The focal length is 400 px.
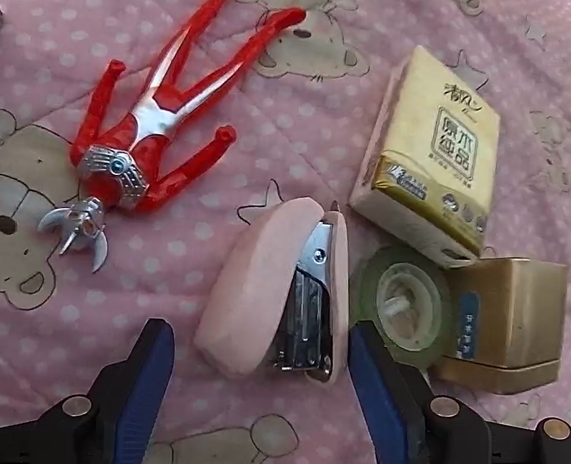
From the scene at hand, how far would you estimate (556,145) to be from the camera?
21.7 cm

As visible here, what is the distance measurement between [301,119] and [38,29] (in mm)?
104

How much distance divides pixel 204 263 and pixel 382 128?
0.081 metres

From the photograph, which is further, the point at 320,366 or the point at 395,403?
the point at 320,366

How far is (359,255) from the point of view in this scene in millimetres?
149

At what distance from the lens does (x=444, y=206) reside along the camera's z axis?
0.135 m

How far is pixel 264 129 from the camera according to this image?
0.454 ft

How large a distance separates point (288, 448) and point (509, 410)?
13.8cm

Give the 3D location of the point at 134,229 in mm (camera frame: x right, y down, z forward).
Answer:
(-47, -1, 120)

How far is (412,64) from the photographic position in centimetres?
14.5

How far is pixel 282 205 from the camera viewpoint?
0.124 m

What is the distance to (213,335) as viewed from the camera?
0.113 m

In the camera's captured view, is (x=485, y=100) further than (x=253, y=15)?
Yes

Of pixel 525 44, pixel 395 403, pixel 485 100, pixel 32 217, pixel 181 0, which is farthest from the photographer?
pixel 525 44

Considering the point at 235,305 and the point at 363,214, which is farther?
the point at 363,214

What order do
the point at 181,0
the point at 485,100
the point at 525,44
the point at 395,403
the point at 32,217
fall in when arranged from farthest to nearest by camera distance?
the point at 525,44, the point at 485,100, the point at 181,0, the point at 32,217, the point at 395,403

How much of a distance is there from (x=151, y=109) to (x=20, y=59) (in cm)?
5.6

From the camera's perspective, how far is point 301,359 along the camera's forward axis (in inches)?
4.80

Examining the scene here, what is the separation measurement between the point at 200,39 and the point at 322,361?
11.9 cm

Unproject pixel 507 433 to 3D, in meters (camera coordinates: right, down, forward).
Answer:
(0.051, 0.046, 0.072)

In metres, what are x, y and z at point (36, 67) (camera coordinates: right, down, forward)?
(-0.085, -0.056, 0.109)

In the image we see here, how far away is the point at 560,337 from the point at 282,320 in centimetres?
12.4

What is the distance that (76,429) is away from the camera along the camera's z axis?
66 millimetres
